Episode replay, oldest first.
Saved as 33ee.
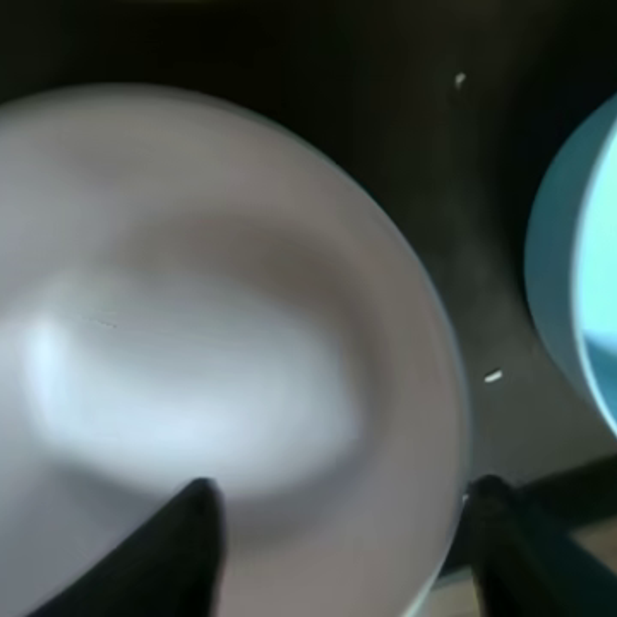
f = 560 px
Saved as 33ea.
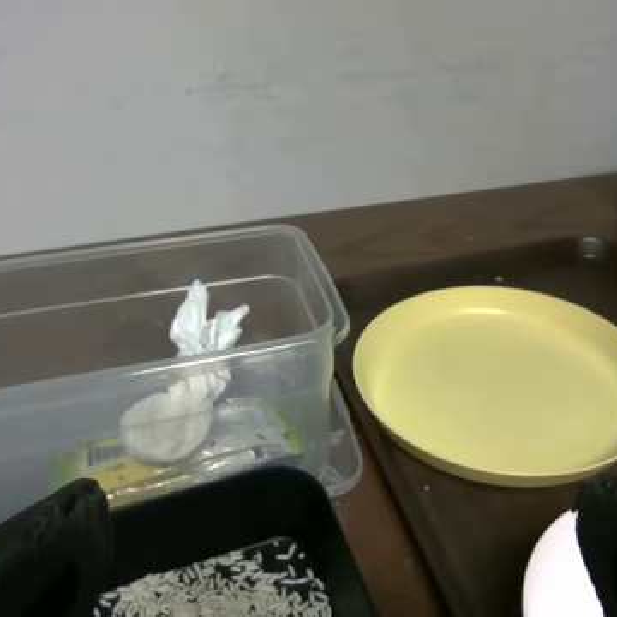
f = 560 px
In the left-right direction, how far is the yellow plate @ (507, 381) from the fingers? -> right: 109 millimetres
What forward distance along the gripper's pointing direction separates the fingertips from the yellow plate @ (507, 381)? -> 234 millimetres
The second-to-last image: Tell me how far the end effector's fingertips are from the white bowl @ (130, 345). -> 91 millimetres
